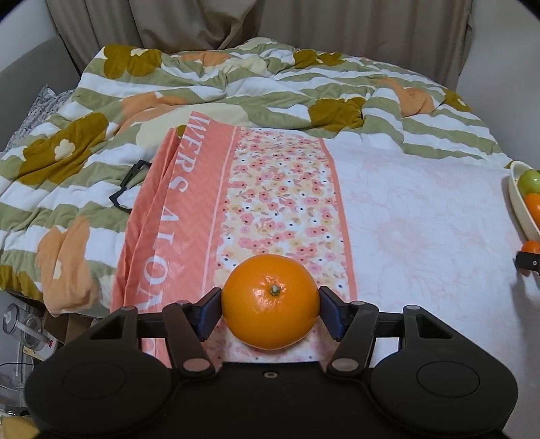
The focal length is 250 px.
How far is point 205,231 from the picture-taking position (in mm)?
212

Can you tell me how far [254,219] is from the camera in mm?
218

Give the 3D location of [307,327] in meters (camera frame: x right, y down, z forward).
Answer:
(0.021, 0.051, 0.133)

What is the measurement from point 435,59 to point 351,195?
1446 millimetres

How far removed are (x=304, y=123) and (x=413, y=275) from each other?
509 mm

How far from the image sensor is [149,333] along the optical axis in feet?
0.31

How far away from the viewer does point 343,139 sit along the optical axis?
532mm

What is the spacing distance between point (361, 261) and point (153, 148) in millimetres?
532

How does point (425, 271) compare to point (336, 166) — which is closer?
point (425, 271)

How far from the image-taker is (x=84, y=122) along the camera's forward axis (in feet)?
1.81

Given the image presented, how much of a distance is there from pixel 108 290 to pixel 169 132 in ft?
1.12

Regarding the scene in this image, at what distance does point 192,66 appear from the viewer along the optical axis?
0.69 m

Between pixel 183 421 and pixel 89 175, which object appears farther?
pixel 89 175

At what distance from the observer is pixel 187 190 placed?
235mm

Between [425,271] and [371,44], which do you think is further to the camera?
[371,44]

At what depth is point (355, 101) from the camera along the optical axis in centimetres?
64.2

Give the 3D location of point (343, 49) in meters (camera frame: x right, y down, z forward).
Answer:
(0.379, -0.967, 1.002)

